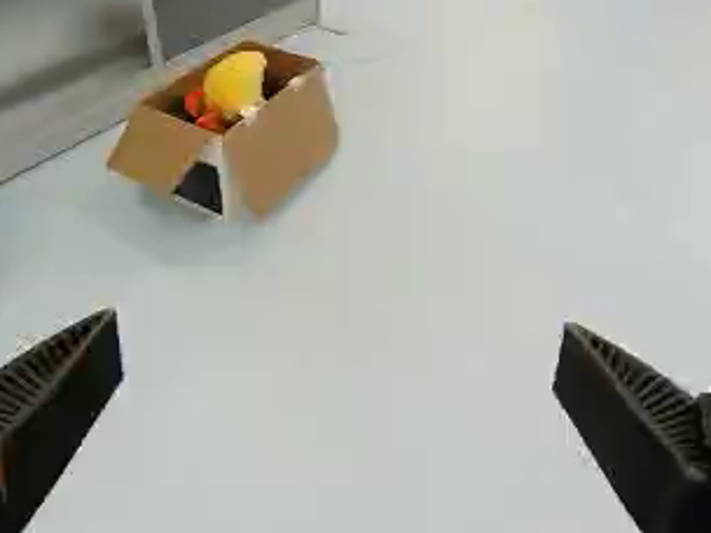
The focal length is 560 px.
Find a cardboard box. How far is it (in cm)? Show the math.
Location: (251, 167)
Endpoints: (159, 90), (320, 166)
Apparent size = √((320 − 159)² + (166 − 90)²) = 178 px
Physical size ≈ 49.1 cm
Distance from the camera = focal length × physical size / apparent size = 560 × 49.1 / 178 = 154.5 cm
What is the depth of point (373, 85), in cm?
210.3
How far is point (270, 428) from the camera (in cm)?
106.0
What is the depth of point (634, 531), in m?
0.937
